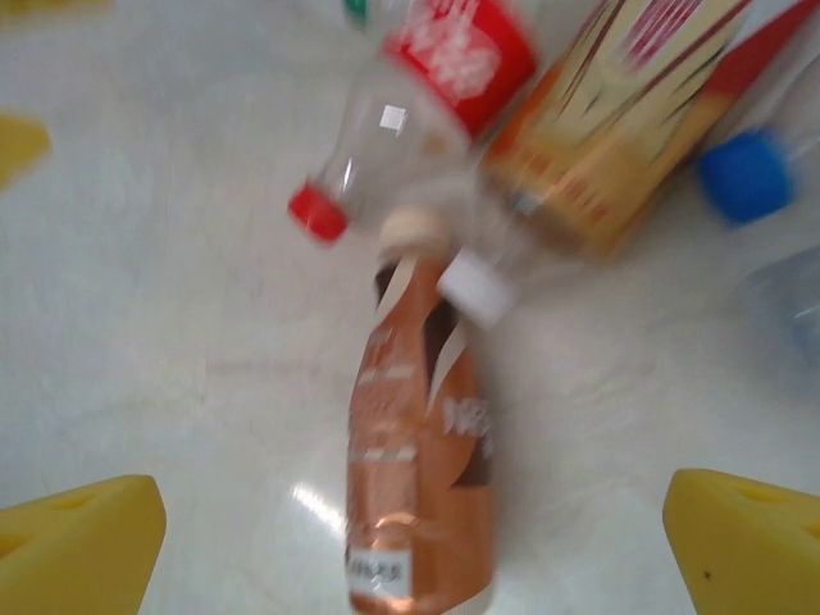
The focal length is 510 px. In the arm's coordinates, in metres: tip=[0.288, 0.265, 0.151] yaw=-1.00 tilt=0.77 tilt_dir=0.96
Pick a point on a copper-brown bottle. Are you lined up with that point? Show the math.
Copper-brown bottle: at (418, 475)
Going straight down, the gripper lands at: (521, 460)
Gap right in the picture ≈ -0.027 m
Gap up in the picture ≈ -0.003 m
Picture right, in the arm's axes = (cos(yaw), sin(yaw)) = (cos(-1.00), sin(-1.00)) = (0.540, -0.841)
Picture up, in the arm's axes = (-sin(yaw), cos(yaw)) = (0.841, 0.540)
Move = gap right * picture right + gap up * picture up = -0.027 * (0.540, -0.841) + (-0.003) * (0.841, 0.540) = (-0.017, 0.021) m
Target = tip + move = (0.288, 0.265) + (-0.017, 0.021) = (0.271, 0.286) m
Distance to move = sqrt((-0.017)^2 + 0.021^2) = 0.027 m
Lined up (within 0.02 m)? 0.027 >= 0.02, so no
